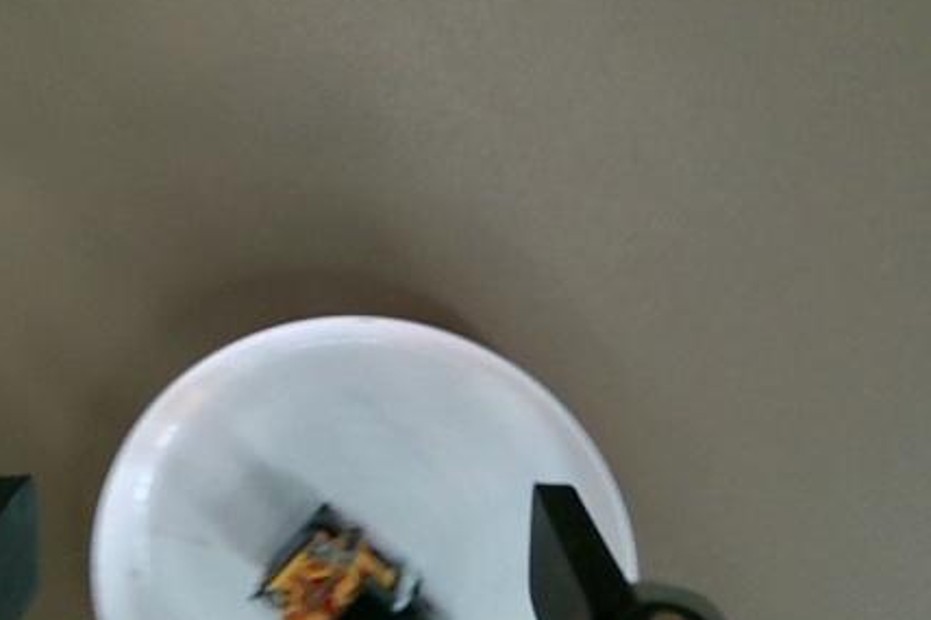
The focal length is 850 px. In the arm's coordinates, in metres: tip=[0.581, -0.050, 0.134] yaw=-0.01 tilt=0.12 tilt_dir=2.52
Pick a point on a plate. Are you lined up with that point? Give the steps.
Plate: pixel (362, 410)
Going straight down, the gripper lands at: (347, 353)
Gap right in the picture ≈ 0.004 m
Gap up in the picture ≈ -0.021 m
Picture right, in the arm's axes = (cos(yaw), sin(yaw)) = (cos(-0.01), sin(-0.01)) = (1.000, -0.010)
Picture up, in the arm's axes = (-sin(yaw), cos(yaw)) = (0.010, 1.000)
Move = gap right × picture right + gap up × picture up = 0.004 × (1.000, -0.010) + (-0.021) × (0.010, 1.000) = (0.004, -0.021) m
Goal = tip + move = (0.581, -0.050) + (0.004, -0.021) = (0.585, -0.071) m
Distance to move = √(0.004² + (-0.021)²) = 0.021 m
Lined up (within 0.02 m)? 0.021 ≥ 0.02, so no
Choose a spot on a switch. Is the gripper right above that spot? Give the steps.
Switch: pixel (353, 612)
Going straight down, the gripper lands at: (347, 353)
Gap right in the picture ≈ 0.003 m
Gap up in the picture ≈ -0.079 m
Picture right, in the arm's axes = (cos(yaw), sin(yaw)) = (cos(-0.01), sin(-0.01)) = (1.000, -0.010)
Picture up, in the arm's axes = (-sin(yaw), cos(yaw)) = (0.010, 1.000)
Move = gap right × picture right + gap up × picture up = 0.003 × (1.000, -0.010) + (-0.079) × (0.010, 1.000) = (0.002, -0.079) m
Goal = tip + move = (0.581, -0.050) + (0.002, -0.079) = (0.583, -0.129) m
Distance to move = √(0.002² + (-0.079)²) = 0.079 m
Lined up (within 0.02 m)? 0.079 ≥ 0.02, so no
